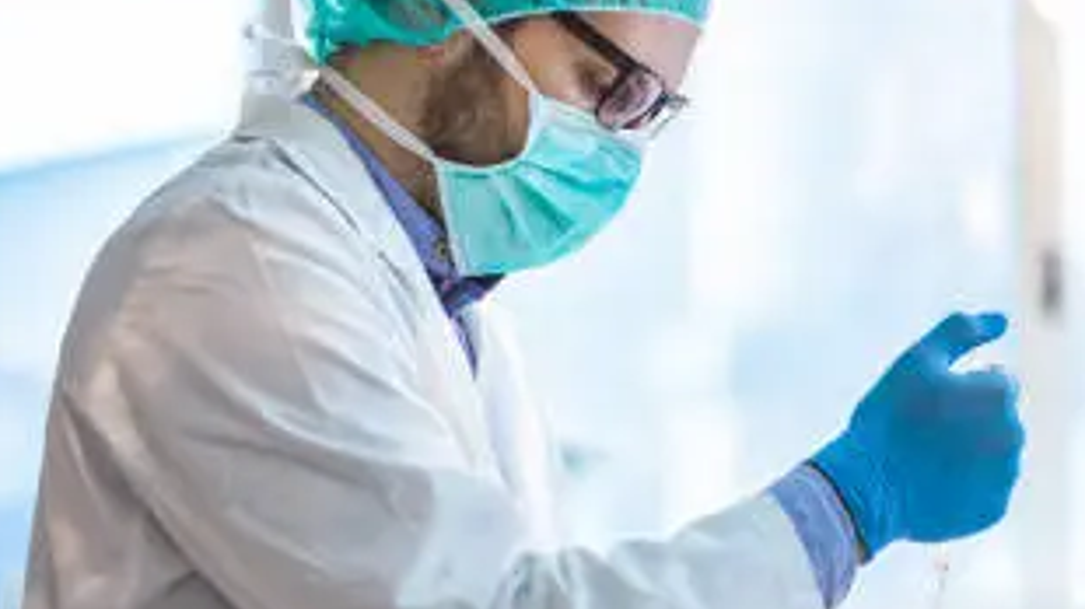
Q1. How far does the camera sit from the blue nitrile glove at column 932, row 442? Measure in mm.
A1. It's 1991 mm away.

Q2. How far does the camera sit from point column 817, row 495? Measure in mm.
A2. It's 1955 mm away.

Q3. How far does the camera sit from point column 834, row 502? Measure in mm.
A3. It's 1960 mm away.

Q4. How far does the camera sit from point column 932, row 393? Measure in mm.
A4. It's 1994 mm away.

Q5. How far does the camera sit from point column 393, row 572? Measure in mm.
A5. It's 1818 mm away.

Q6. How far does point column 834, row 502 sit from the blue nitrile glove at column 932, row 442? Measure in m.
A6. 0.074 m or so.

